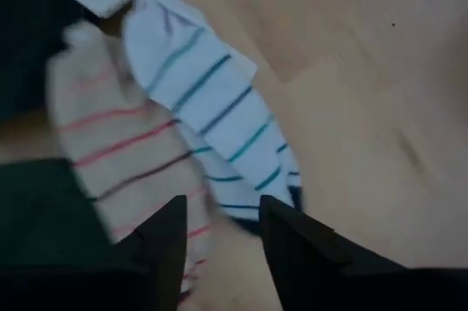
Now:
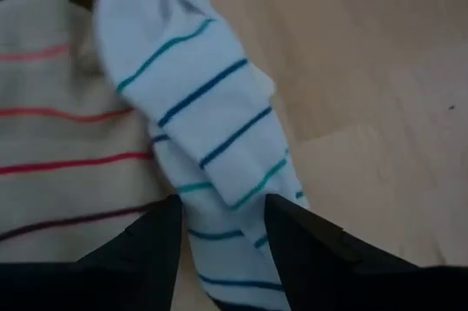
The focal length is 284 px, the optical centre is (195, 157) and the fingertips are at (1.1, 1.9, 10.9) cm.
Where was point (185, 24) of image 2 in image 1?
[183, 36]
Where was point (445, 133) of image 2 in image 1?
[392, 46]
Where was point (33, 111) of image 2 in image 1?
[104, 113]
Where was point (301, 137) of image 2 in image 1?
[284, 78]
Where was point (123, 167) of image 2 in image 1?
[164, 135]
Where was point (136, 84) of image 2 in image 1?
[157, 88]
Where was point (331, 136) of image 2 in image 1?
[305, 72]
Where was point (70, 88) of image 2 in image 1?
[119, 92]
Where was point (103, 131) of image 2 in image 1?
[147, 115]
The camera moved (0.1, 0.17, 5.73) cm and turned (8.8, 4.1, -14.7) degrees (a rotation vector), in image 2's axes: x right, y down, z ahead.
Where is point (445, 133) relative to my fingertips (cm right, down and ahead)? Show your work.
Same point in image 1: (392, 46)
Lens distortion: small
Corrected for the turn = (392, 46) rotated by (-8.8, -4.1, 14.7) degrees = (372, 143)
Parallax in x = 372 - 445 = -73 px
Pixels from centre = 372 - 195 = 177 px
Depth = (focal length × move right - pixels from centre × move ahead) / parallax = (284 × 0.1 - 177 × 5.73) / (-73) = (28.4 - 1014.21) / (-73) = -985.81 / (-73) = 13.5 cm
Right of the camera ≈ 12.1 cm
Down from the camera ≈ -1.2 cm
From the fingertips = (right, down, depth) - fingertips = (12.1, -1.2, 13.5) - (1.1, 1.9, 10.9) = (11.0, -3.1, 2.6) cm
Between the fingers? no
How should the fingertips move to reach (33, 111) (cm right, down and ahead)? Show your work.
Same point in image 1: (104, 113)
Lens distortion: small
Corrected for the turn = (104, 113) rotated by (-8.8, -4.1, 14.7) degrees = (92, 132)
Parallax in x = 92 - 33 = 59 px
Pixels from centre = 92 - 195 = -103 px
Depth = (focal length × move right - pixels from centre × move ahead) / parallax = (284 × 0.1 - (-103) × 5.73) / 59 = (28.4 - (-590.19)) / 59 = 618.59 / 59 = 10.5 cm
Right of the camera = (x - centre x) × depth / focal length = (33 - 195) × 10.5 / 284 = -6.0 cm
Down from the camera = (y - centre y) × depth / focal length = (111 - 157) × 10.5 / 284 = -1.7 cm
From the fingertips = (right, down, depth) - fingertips = (-6.0, -1.7, 10.5) - (1.1, 1.9, 10.9) = (-7.1, -3.6, -0.4) cm
Between the fingers? no
